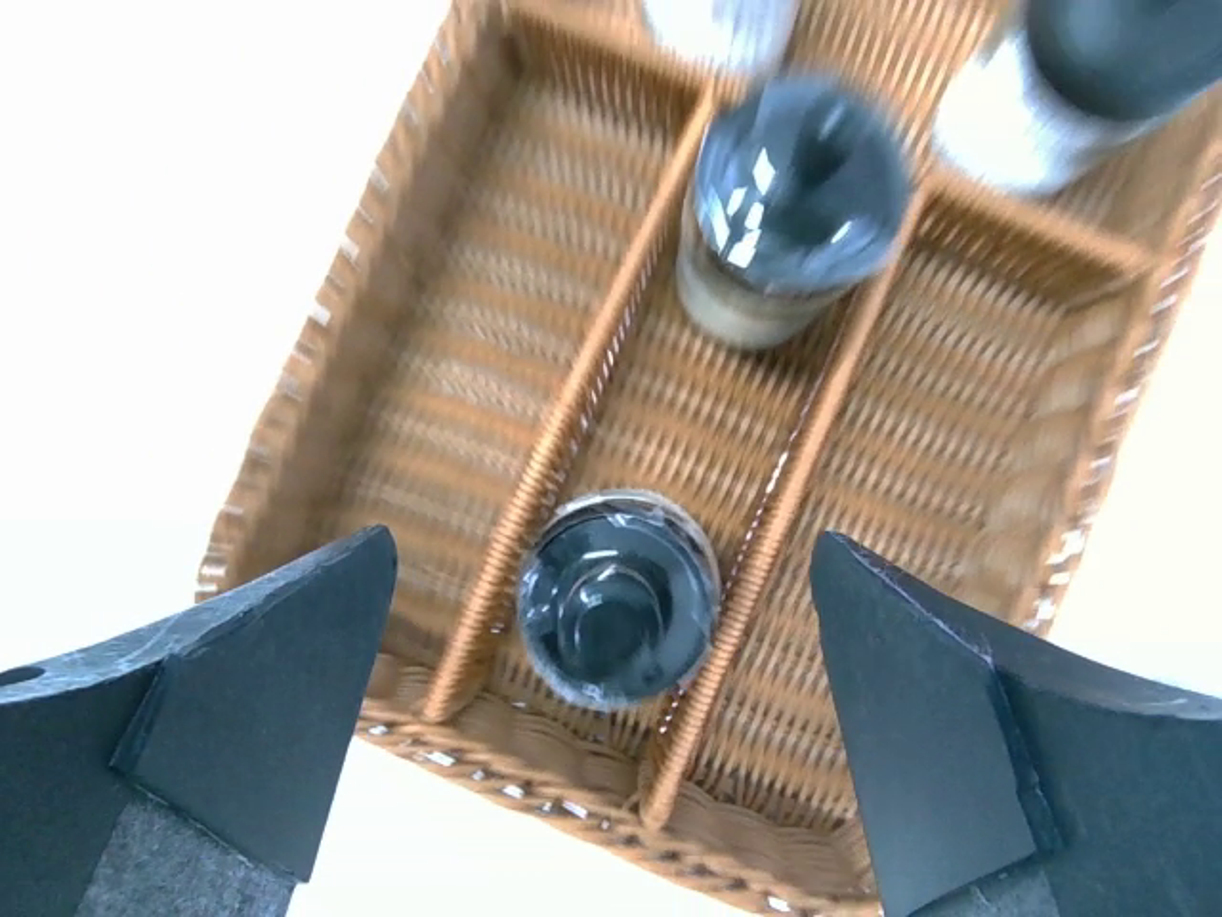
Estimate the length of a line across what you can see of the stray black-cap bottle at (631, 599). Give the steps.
True span ~ 5.7 cm
Edge pixels: (518, 599), (718, 599)
Span in the image = 718 - 518 = 200 px
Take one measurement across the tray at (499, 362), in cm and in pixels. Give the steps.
True span ~ 28.7 cm
Edge pixels: (350, 224), (1082, 547)
Span in the image = sqrt((1082 - 350)**2 + (547 - 224)**2) = 800 px
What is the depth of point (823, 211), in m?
0.205
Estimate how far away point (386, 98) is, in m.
0.330
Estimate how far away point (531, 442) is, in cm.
32.0
